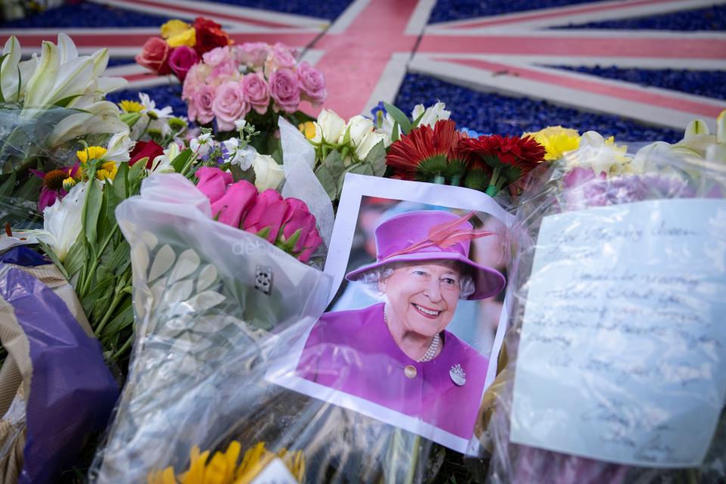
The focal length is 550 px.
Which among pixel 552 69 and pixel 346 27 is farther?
pixel 346 27

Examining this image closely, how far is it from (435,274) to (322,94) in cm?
69

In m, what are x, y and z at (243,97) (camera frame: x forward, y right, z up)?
(1.18, -0.26, 0.31)

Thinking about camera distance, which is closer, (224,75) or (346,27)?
(224,75)

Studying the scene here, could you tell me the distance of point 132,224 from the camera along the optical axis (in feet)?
2.14

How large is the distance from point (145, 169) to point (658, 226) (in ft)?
2.37

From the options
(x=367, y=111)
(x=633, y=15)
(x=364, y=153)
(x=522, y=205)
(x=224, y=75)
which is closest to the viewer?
(x=522, y=205)

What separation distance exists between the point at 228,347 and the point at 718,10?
399 centimetres

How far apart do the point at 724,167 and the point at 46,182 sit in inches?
38.5

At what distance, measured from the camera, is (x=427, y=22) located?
11.8 ft

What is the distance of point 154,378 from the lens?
0.63 meters

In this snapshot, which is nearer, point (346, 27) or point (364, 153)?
point (364, 153)

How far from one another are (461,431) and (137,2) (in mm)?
4440

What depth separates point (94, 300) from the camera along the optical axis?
0.78 metres

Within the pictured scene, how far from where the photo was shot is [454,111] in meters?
2.49

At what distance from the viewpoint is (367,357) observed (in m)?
0.71

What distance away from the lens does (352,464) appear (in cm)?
65

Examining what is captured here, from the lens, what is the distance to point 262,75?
3.99 feet

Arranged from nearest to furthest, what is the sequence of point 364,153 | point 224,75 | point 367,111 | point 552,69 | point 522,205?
point 522,205 → point 364,153 → point 224,75 → point 367,111 → point 552,69

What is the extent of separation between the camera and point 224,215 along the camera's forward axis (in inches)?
26.9

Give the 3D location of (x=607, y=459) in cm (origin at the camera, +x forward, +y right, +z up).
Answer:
(55, 25, -22)

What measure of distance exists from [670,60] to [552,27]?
79 cm

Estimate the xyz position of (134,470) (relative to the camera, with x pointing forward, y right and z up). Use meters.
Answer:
(0.57, -0.24, -0.24)
